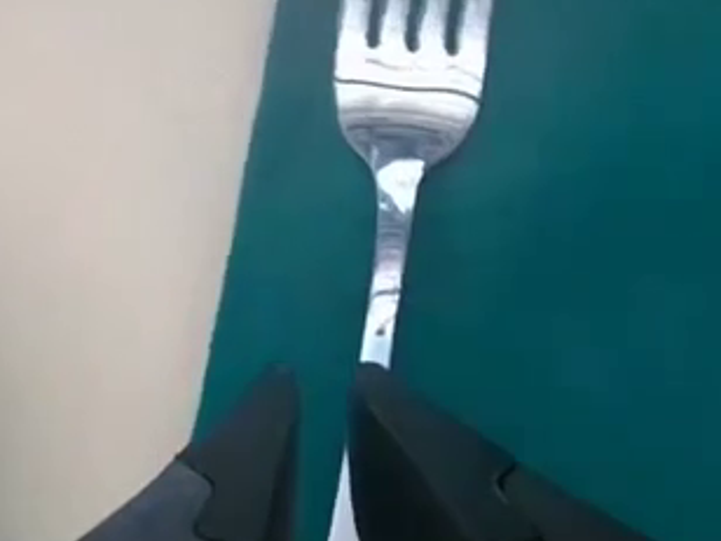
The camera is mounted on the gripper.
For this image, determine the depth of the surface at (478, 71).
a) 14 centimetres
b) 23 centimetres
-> a
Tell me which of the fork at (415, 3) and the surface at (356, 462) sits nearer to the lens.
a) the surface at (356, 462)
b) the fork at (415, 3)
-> a
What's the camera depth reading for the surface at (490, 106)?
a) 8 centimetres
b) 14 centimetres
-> b
